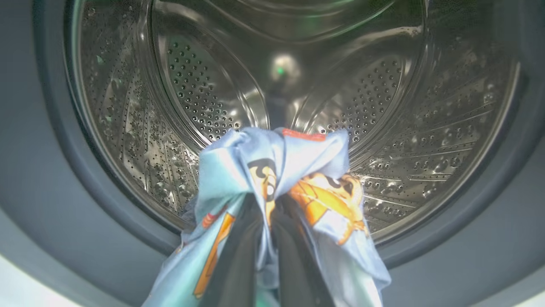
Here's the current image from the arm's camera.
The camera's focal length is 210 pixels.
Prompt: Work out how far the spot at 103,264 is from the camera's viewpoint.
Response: about 13.3 centimeters

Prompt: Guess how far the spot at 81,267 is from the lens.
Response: about 12.1 centimeters

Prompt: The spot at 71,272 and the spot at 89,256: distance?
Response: about 1.3 centimeters

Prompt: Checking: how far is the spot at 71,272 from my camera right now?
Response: about 11.6 centimeters

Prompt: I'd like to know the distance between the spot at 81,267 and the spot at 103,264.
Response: about 1.3 centimeters

